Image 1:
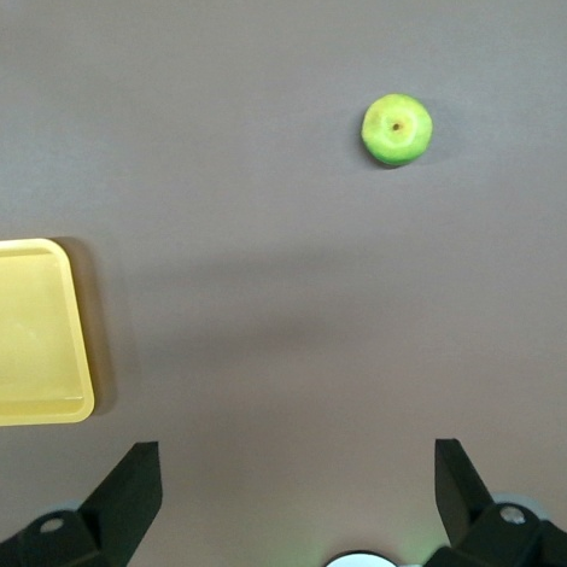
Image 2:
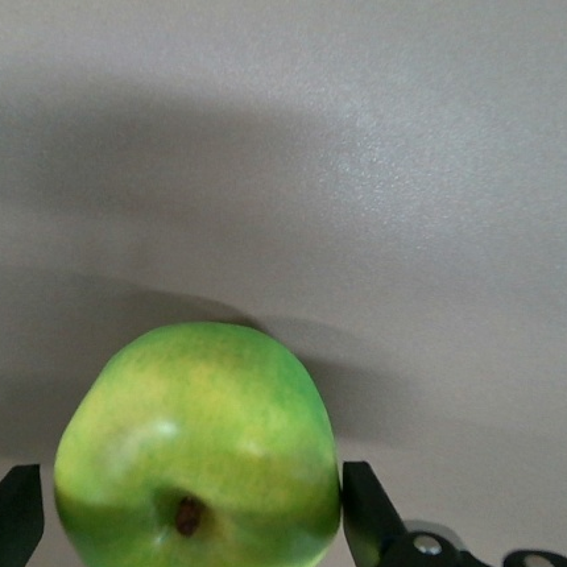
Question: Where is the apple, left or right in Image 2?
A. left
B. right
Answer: A.

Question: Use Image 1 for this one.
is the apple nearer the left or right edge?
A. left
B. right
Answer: B.

